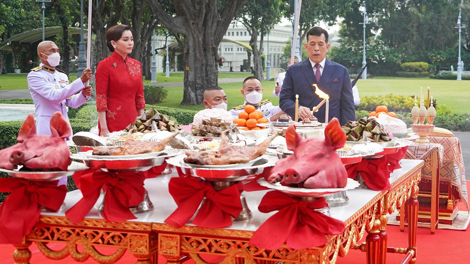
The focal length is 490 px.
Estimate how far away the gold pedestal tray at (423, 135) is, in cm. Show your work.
Opposite edges: (411, 126), (434, 126)
True size ~ 20.4 cm
Apparent size = 434 - 411 = 23 px
Depth = focal length * true size / apparent size = 490 * 20.4 / 23 = 434.6 cm
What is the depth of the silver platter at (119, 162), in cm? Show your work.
Opposite edges: (71, 154), (180, 153)
True size ~ 36.2 cm
Apparent size = sqrt((180 - 71)**2 + (154 - 153)**2) = 109 px
Depth = focal length * true size / apparent size = 490 * 36.2 / 109 = 162.7 cm
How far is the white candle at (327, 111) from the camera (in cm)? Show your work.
Opposite edges: (327, 99), (326, 123)
True size ~ 13.1 cm
Apparent size = sqrt((327 - 326)**2 + (123 - 99)**2) = 24 px
Depth = focal length * true size / apparent size = 490 * 13.1 / 24 = 267.5 cm
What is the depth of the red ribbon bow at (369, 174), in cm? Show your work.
Opposite edges: (346, 171), (390, 171)
True size ~ 20.0 cm
Apparent size = 390 - 346 = 44 px
Depth = focal length * true size / apparent size = 490 * 20.0 / 44 = 222.7 cm
